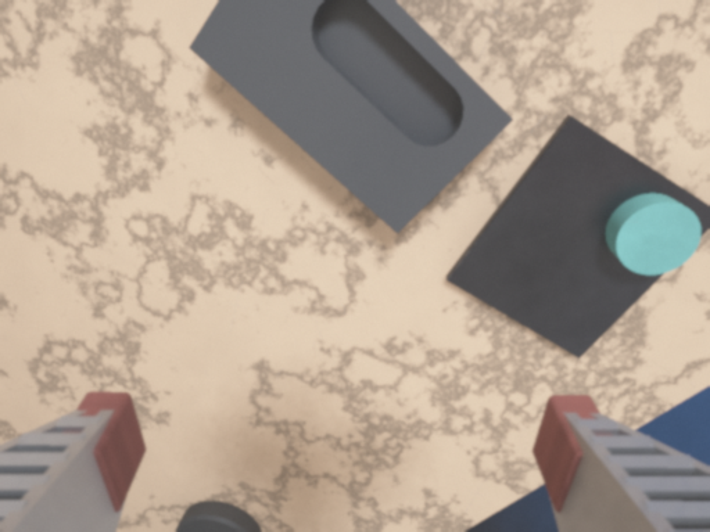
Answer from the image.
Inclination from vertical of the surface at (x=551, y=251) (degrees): 90
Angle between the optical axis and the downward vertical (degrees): 26
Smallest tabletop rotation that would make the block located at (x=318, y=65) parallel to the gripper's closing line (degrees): 40
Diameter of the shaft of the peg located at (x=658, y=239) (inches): 2
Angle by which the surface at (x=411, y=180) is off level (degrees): 0
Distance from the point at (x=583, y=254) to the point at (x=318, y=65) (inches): 8
